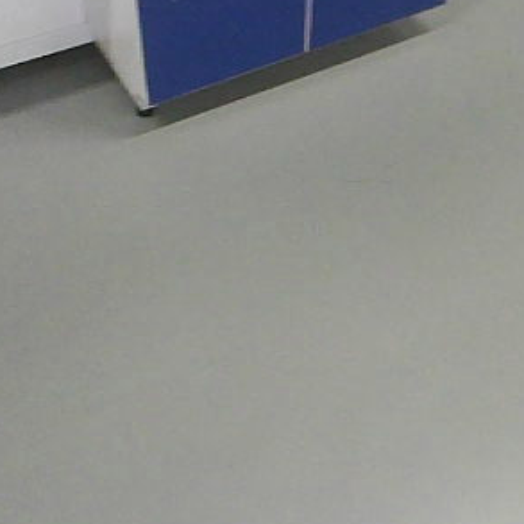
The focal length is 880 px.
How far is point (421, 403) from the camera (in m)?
1.500
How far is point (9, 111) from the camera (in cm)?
202.7
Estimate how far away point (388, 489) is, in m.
1.402
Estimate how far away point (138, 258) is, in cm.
170.2
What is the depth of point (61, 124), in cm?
195.8
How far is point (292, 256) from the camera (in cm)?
170.9
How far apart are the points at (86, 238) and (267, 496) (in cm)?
66.2
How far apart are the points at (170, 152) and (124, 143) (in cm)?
10.4
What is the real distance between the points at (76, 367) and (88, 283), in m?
0.198
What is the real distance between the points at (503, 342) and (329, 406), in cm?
33.7
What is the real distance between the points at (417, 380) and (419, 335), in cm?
9.1
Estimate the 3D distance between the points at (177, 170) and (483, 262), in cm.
66.4
